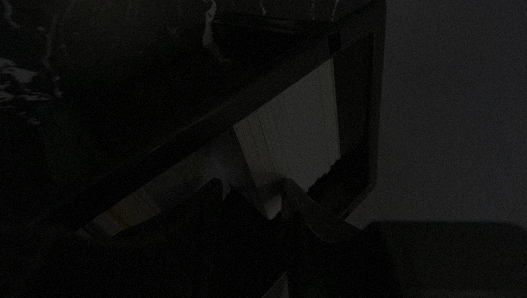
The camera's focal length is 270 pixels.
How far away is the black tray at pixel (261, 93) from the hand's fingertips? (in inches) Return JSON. {"answer_in": 2.8}
